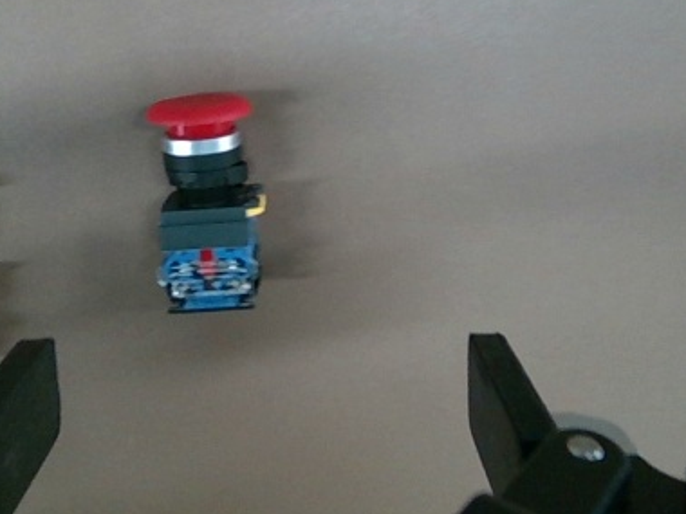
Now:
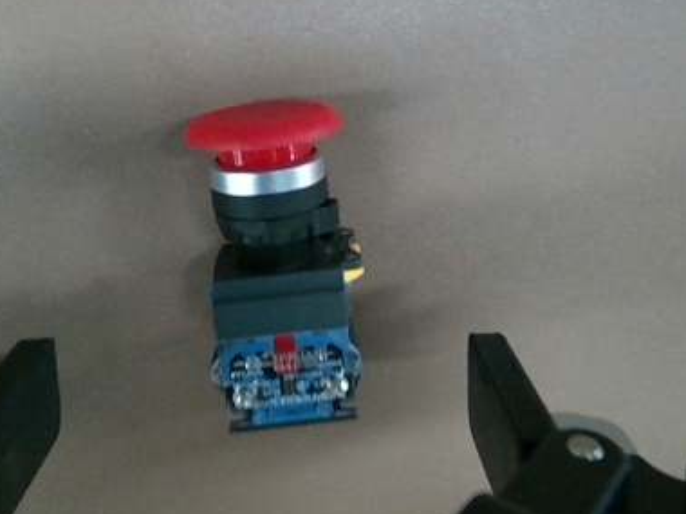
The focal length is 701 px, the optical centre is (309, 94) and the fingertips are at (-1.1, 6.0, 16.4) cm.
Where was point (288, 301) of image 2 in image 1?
[210, 227]
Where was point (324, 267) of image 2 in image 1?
[234, 206]
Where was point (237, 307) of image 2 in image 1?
[175, 230]
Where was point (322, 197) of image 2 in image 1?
[235, 159]
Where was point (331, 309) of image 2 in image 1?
[239, 233]
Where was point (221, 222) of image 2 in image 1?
[168, 173]
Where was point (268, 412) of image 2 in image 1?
[194, 301]
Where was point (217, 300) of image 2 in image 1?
[162, 224]
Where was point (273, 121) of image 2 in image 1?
[206, 107]
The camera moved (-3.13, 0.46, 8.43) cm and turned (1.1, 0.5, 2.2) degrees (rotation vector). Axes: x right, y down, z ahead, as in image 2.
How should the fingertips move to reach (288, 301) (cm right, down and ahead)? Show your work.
Match in image 1: (210, 227)
Lens distortion: small
Without the rotation = (210, 227) rotated by (-1.1, -0.5, -2.2) degrees = (209, 245)
Parallax in x = 209 - 288 = -79 px
Pixels from centre = 209 - 309 = -100 px
Depth = (focal length * move right - pixels from centre * move ahead) / parallax = (701 * (-3.13) - (-100) * 8.43) / (-79) = (-2194.13 - (-843)) / (-79) = -1351.13 / (-79) = 17.1 cm
Right of the camera = (x - centre x) * depth / focal length = (288 - 309) * 17.1 / 701 = -0.5 cm
Down from the camera = (y - centre y) * depth / focal length = (301 - 94) * 17.1 / 701 = 5.0 cm
From the fingertips = (right, down, depth) - fingertips = (-0.5, 5.0, 17.1) - (-1.1, 6.0, 16.4) = (0.6, -1.0, 0.7) cm
Between the fingers? maybe
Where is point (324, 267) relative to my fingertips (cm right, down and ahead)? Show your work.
Match in image 1: (234, 206)
Lens distortion: small
Without the rotation = (234, 206) rotated by (-1.1, -0.5, -2.2) degrees = (232, 223)
Parallax in x = 232 - 324 = -92 px
Pixels from centre = 232 - 309 = -77 px
Depth = (focal length * move right - pixels from centre * move ahead) / parallax = (701 * (-3.13) - (-77) * 8.43) / (-92) = (-2194.13 - (-649.11)) / (-92) = -1545.02 / (-92) = 16.8 cm
Right of the camera = (x - centre x) * depth / focal length = (324 - 309) * 16.8 / 701 = 0.4 cm
Down from the camera = (y - centre y) * depth / focal length = (267 - 94) * 16.8 / 701 = 4.1 cm
From the fingertips = (right, down, depth) - fingertips = (0.4, 4.1, 16.8) - (-1.1, 6.0, 16.4) = (1.5, -1.9, 0.4) cm
Between the fingers? maybe
